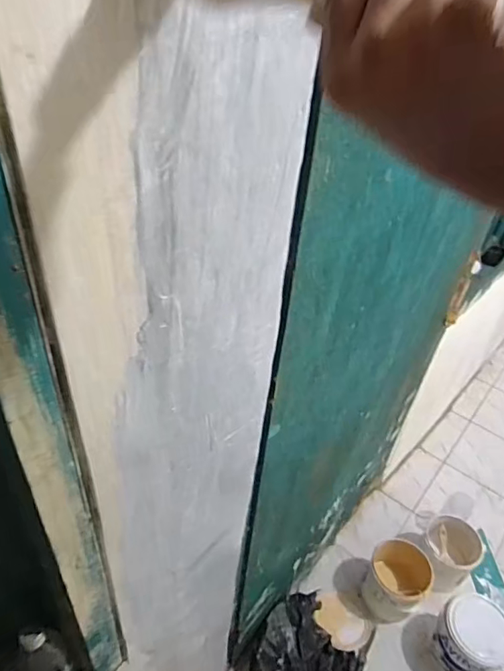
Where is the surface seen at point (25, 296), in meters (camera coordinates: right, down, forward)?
(-0.142, -0.024, 0.307)

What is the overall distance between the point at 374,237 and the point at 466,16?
0.52m

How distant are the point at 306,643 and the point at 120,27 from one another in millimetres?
1608

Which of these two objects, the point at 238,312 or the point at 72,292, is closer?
the point at 72,292

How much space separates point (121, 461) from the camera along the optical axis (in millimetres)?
467

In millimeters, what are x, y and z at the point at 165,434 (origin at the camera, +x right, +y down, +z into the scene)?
(-87, 99, 492)

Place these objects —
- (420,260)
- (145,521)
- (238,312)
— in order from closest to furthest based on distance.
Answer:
(238,312) → (145,521) → (420,260)

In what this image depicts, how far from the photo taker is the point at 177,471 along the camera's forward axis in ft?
1.80

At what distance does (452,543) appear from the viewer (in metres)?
1.70

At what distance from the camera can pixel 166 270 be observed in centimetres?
37.8

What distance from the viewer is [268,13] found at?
0.32 meters

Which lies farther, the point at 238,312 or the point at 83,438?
the point at 238,312

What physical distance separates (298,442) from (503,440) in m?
1.77

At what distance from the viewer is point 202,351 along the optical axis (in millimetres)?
462

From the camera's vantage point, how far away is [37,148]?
26.2 centimetres

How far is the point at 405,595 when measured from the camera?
58.92 inches

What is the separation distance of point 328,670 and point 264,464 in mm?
1009

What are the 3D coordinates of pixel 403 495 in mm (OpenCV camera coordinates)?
(607, 644, 1972)

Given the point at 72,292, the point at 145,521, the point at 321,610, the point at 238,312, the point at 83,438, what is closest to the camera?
the point at 72,292

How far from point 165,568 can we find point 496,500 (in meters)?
1.78

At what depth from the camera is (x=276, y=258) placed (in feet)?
1.56

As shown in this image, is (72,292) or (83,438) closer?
(72,292)

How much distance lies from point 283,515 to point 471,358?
1.62 meters
